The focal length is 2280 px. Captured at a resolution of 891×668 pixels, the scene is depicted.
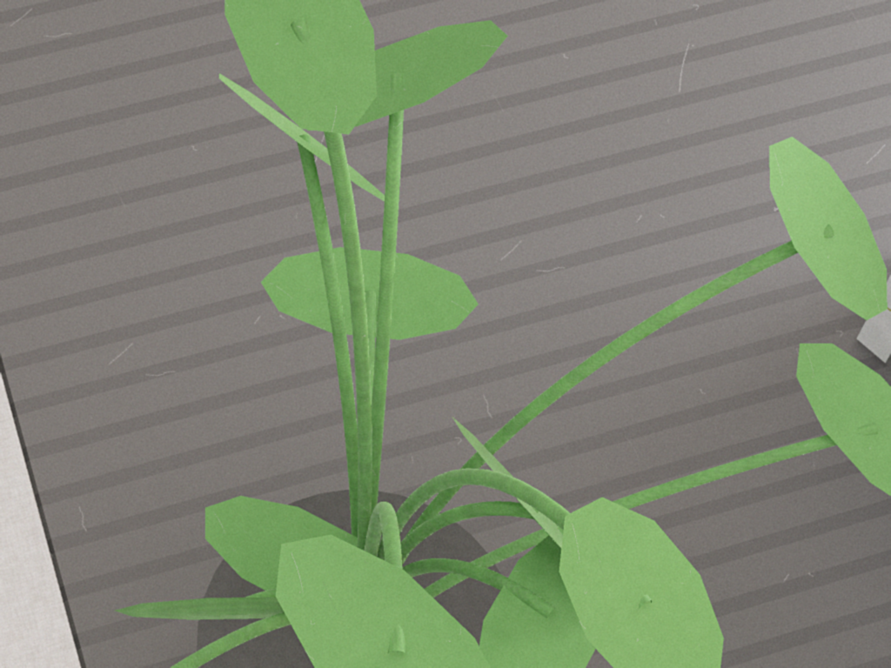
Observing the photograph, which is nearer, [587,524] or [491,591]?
[587,524]

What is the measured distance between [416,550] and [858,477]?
0.706 feet

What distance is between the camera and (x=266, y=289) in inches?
29.11

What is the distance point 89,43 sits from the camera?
3.156 ft

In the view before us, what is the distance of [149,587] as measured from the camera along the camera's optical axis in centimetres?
86.1

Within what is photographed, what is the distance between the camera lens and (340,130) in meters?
0.515

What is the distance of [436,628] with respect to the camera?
1.674 ft

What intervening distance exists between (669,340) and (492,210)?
0.091m

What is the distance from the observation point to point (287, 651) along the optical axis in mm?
754

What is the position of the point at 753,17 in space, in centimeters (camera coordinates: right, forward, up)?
(13.4, 99.0, 13.7)

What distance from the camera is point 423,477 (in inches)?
34.94

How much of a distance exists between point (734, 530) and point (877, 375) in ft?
0.576

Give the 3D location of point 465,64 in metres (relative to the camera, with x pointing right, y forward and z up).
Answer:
(0.005, 0.616, 0.073)

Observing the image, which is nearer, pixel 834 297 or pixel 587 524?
pixel 587 524

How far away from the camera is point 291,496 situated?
0.880 metres

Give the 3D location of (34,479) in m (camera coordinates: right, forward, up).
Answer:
(-0.158, 0.877, -0.056)

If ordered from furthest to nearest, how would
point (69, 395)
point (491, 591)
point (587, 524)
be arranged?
point (69, 395)
point (491, 591)
point (587, 524)

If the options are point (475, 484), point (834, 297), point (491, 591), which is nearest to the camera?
point (475, 484)

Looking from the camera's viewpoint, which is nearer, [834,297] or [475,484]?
[475,484]

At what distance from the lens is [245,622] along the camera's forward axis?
2.484ft

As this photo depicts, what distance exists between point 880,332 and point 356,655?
1.489ft

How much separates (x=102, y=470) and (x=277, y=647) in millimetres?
156

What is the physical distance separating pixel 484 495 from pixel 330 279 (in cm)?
25.4
